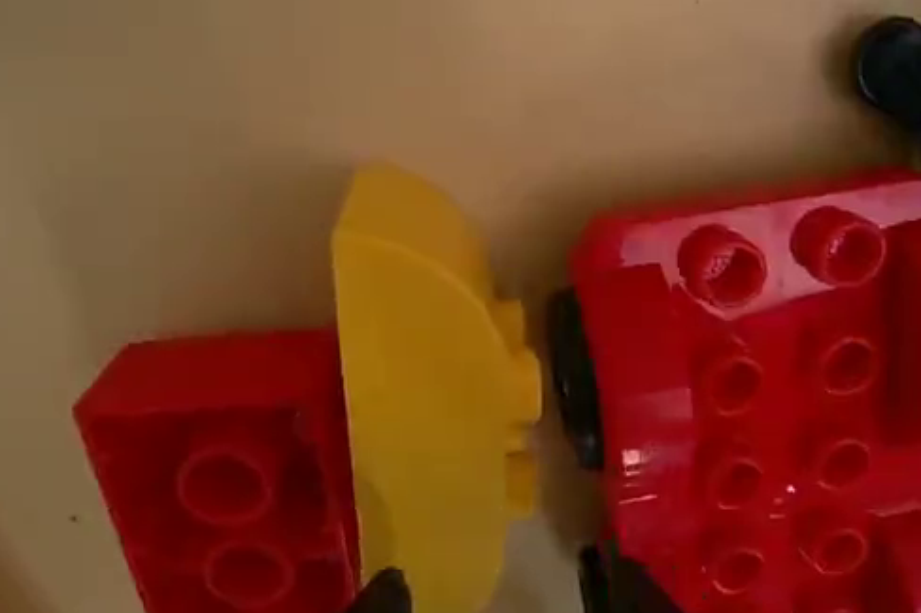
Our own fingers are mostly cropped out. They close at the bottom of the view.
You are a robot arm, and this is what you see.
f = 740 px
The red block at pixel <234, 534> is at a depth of 10.0 centimetres.
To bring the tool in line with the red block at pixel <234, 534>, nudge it left.
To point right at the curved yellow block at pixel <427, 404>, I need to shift 1.0 centimetres to the left and 2.5 centimetres up.
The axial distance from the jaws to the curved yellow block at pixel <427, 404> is 0.8 centimetres.
